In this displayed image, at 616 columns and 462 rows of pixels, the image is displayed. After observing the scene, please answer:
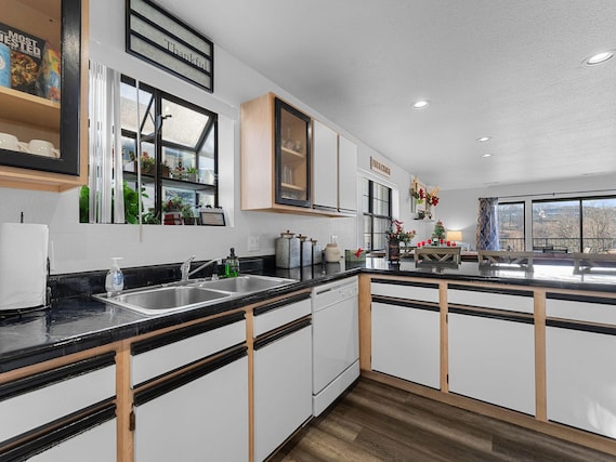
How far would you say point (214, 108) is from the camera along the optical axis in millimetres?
2054

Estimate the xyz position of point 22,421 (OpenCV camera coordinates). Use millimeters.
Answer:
(-678, 452, 705)

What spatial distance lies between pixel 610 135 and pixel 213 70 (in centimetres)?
480

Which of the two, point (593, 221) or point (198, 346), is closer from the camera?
point (198, 346)

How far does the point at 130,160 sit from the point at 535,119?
3.99m

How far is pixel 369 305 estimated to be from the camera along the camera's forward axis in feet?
7.78

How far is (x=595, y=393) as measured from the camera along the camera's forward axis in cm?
159

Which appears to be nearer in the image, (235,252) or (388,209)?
(235,252)

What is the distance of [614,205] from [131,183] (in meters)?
9.58

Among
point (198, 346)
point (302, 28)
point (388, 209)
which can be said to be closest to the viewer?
point (198, 346)

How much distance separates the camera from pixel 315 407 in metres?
1.82

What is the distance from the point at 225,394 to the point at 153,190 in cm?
191

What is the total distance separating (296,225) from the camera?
278 centimetres

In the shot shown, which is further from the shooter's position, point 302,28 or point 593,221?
point 593,221

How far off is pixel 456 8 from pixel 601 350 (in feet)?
6.65

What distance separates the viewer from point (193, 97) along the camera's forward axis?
1903 mm

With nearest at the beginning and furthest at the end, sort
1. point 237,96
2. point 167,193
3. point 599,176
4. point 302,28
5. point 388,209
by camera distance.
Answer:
point 302,28 < point 237,96 < point 167,193 < point 388,209 < point 599,176

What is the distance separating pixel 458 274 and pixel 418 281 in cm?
27

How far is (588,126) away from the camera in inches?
133

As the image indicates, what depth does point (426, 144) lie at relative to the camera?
424cm

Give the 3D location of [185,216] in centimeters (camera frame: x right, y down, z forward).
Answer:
(-85, -10, 206)

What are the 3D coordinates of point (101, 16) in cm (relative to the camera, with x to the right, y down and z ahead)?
(-102, -106, 147)

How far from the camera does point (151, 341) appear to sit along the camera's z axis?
0.98m
